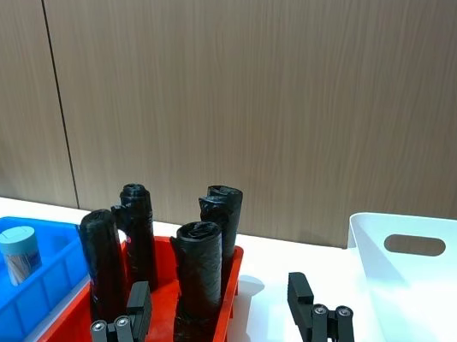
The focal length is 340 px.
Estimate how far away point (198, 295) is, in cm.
35.1
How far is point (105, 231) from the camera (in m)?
0.363
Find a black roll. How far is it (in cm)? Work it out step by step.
Location: (99, 238)
Edge pixels: (88, 268), (121, 263)
Size in the image = √((121 - 88)² + (268 - 263)²) = 33 px
True size ≈ 3.6 cm
Distance from the camera = focal length · true size / size in the image = 340 · 3.6 / 33 = 37.1 cm
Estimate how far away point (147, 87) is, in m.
0.617
